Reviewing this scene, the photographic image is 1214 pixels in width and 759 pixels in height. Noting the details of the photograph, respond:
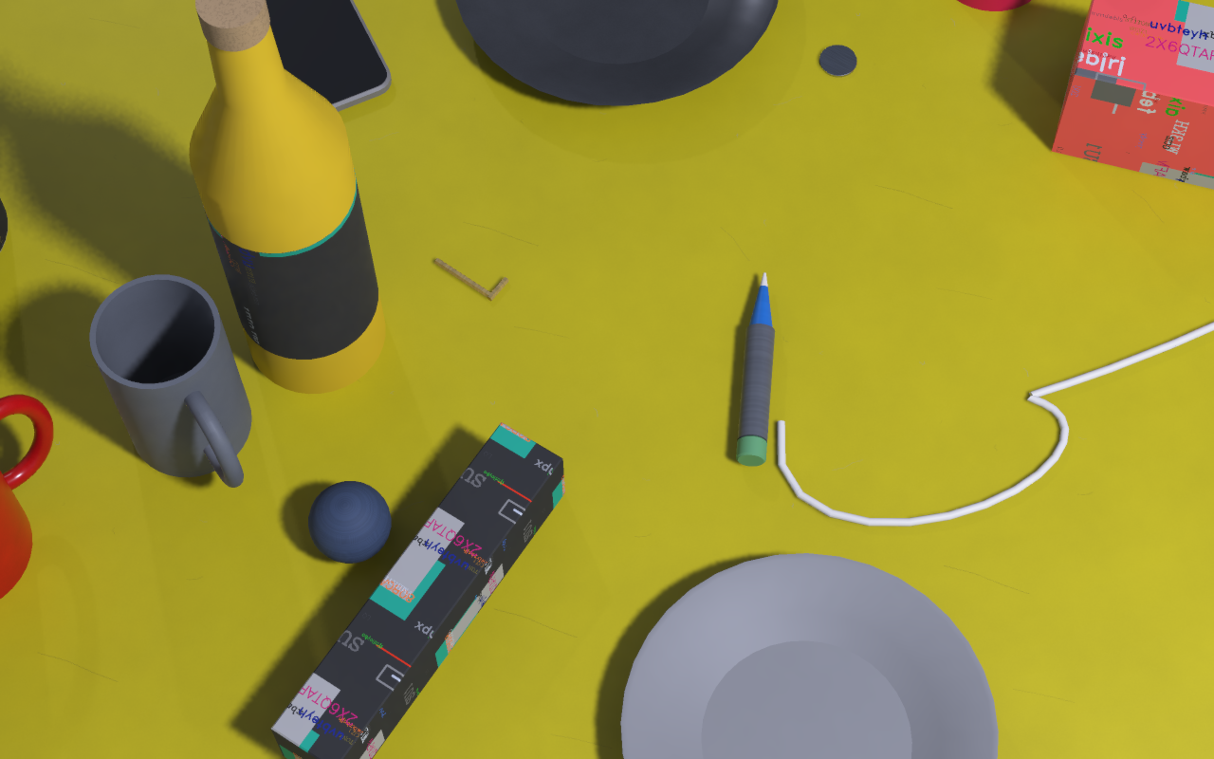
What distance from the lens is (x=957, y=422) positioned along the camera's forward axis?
1.209 meters

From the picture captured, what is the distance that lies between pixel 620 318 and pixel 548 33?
0.195 metres

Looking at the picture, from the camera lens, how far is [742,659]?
114.3 centimetres

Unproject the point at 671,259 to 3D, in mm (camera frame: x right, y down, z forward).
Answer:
(36, -67, 1258)

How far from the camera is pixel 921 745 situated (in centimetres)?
112.0

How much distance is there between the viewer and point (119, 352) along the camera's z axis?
116.4cm

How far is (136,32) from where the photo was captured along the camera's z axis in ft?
4.375

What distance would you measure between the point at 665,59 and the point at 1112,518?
373mm

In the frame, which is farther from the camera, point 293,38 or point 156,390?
point 293,38

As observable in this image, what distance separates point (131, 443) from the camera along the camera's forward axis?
120.8 centimetres

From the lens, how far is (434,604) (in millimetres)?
1116

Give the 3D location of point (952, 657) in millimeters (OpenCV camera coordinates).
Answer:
(174, 140, 1126)

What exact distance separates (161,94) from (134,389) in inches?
10.55

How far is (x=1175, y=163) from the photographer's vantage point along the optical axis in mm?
1263

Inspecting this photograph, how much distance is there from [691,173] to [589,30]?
114mm

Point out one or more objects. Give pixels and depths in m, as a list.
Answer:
- hex key [472, 283]: 1.248 m

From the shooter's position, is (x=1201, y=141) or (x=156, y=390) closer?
(x=156, y=390)

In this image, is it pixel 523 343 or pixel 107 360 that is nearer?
pixel 107 360
